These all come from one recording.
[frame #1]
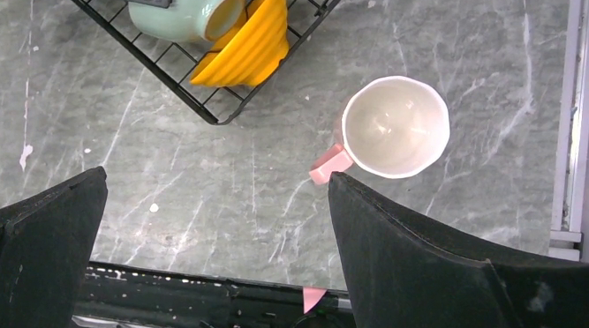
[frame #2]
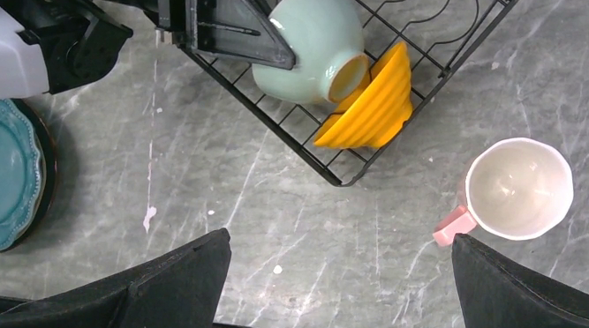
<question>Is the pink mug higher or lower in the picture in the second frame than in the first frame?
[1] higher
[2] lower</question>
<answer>[2] lower</answer>
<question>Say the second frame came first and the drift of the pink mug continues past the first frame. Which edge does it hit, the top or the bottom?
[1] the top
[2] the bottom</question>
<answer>[1] the top</answer>
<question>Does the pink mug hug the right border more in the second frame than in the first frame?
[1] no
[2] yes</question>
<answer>[2] yes</answer>
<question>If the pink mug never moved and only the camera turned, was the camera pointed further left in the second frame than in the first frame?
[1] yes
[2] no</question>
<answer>[1] yes</answer>
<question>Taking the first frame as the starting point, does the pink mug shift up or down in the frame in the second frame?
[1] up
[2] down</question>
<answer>[2] down</answer>
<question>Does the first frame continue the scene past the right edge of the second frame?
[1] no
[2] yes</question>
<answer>[2] yes</answer>
